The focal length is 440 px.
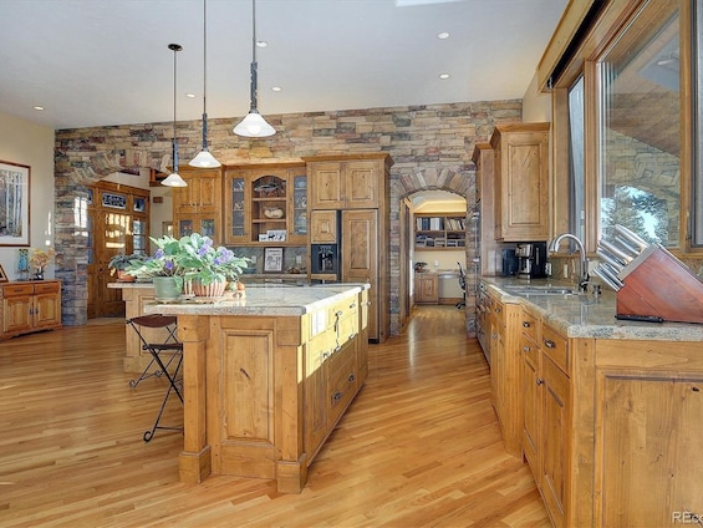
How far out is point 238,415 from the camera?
2.24m

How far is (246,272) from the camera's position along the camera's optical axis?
23.5 ft

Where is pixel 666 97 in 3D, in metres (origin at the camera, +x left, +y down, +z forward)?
(-1.61, -0.85, 2.25)

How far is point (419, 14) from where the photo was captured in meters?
3.87

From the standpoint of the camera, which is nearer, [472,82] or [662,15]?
[662,15]

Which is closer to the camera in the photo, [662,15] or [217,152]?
[662,15]

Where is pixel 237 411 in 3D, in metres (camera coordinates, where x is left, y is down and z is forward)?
(0.58, 0.74, 2.23)

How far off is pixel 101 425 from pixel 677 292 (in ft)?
10.9

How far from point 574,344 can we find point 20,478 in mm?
2697

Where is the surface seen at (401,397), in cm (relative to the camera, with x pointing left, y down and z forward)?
(-40, 107, 353)

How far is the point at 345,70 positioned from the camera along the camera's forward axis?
200 inches

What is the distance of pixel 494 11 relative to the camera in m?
3.83

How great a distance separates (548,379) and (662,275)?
58cm

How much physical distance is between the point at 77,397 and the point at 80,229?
4.89 m

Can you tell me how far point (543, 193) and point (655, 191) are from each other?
6.38 ft

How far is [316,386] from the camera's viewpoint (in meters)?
2.42

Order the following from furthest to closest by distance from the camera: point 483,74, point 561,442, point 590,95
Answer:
point 483,74 → point 590,95 → point 561,442

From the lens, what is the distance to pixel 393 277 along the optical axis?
251 inches

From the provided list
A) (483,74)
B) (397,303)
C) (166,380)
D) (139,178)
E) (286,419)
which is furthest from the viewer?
(139,178)

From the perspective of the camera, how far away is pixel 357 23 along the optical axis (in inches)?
158

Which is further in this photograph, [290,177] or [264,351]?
[290,177]

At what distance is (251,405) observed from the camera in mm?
2218

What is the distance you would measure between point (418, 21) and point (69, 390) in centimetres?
446
